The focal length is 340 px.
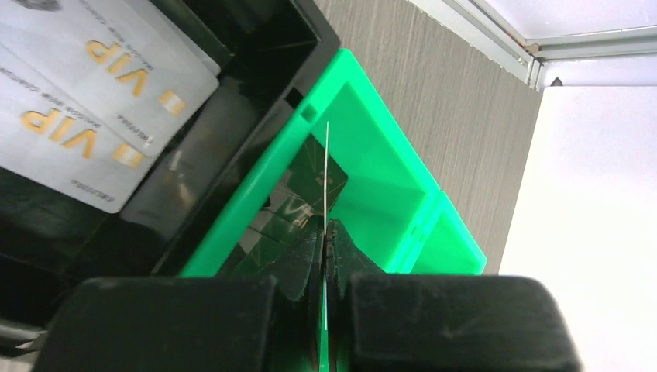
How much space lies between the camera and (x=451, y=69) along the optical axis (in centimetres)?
33.4

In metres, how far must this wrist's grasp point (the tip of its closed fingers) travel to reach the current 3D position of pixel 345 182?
0.103

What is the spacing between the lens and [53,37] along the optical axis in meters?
0.129

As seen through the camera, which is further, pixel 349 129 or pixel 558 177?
pixel 558 177

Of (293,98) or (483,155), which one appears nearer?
(293,98)

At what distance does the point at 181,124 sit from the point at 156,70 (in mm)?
27

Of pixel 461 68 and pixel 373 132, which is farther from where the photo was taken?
pixel 461 68

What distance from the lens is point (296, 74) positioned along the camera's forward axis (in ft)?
0.443

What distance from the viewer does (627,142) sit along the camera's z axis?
1.517 feet

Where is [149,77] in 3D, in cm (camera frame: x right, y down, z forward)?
(-8.3, -5.1, 15.3)

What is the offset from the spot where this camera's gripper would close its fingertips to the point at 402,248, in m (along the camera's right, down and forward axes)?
(0.048, 0.019, 0.056)

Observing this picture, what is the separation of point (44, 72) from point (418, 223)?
19.8 cm

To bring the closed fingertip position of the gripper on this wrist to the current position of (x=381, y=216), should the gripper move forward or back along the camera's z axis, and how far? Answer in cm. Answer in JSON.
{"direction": "forward", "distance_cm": 7.4}

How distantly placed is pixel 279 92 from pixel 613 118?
54.9 centimetres

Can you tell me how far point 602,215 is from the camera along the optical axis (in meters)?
0.478

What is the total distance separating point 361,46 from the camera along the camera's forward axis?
0.823 feet

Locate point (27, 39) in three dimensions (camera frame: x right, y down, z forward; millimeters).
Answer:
(-113, -56, 124)

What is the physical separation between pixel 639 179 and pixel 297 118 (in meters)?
0.539

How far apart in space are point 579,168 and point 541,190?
5.9 cm

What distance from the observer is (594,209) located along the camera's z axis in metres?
0.483

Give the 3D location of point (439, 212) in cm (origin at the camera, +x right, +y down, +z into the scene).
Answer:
(7.3, 1.6, 21.9)

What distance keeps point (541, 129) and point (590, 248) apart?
193 mm

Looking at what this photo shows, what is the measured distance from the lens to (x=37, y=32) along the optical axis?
0.126m

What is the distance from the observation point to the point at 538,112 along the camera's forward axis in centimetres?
53.8

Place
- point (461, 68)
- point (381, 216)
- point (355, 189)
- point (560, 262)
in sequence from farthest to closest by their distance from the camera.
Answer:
point (560, 262), point (461, 68), point (355, 189), point (381, 216)

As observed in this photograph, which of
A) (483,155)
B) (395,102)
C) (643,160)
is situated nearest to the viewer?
(395,102)

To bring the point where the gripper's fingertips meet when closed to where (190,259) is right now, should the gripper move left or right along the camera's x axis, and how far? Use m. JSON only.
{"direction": "left", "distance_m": 0.048}
